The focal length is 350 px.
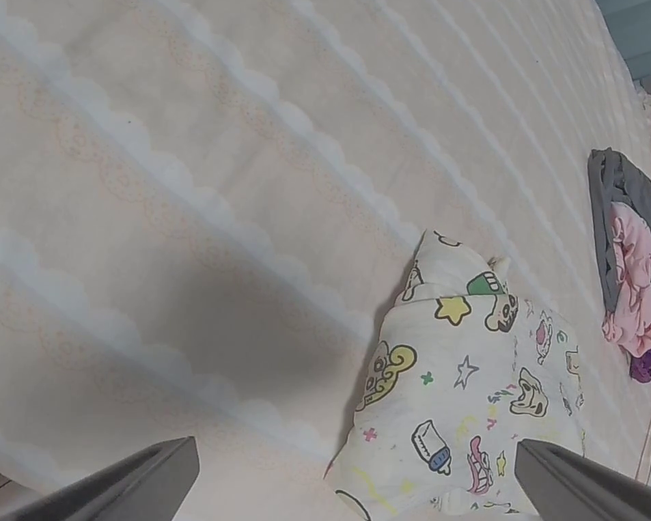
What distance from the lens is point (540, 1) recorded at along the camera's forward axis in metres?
0.469

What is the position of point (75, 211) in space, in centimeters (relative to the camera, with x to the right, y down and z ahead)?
(-11.6, -2.3, 14.6)

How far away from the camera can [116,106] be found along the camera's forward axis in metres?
0.157

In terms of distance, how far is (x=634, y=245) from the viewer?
0.462 meters

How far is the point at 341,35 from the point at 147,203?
0.181 m

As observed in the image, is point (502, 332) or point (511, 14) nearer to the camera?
point (502, 332)

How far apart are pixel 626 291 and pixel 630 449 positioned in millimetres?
490

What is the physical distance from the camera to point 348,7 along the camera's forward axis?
240mm

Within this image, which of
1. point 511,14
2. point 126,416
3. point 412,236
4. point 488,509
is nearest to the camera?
point 126,416

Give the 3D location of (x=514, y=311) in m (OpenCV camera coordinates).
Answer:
(0.134, 0.036, 0.230)

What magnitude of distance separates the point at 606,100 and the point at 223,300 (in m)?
0.884

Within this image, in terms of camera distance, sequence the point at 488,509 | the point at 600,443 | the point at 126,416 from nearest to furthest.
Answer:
the point at 126,416 → the point at 488,509 → the point at 600,443

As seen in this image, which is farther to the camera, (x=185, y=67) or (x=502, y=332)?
(x=502, y=332)

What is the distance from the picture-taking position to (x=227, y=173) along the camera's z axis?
186 millimetres

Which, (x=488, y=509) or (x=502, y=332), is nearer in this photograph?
(x=502, y=332)

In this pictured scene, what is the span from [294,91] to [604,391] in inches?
25.36

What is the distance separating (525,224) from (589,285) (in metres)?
0.211

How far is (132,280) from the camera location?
15.7cm

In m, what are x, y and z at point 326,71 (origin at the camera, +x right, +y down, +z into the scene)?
(-0.001, -0.128, 0.224)

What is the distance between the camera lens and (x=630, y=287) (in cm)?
47.7

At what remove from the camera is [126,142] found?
0.524 ft

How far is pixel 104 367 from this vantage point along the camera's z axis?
14.7 centimetres

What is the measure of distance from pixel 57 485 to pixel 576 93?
77.4cm
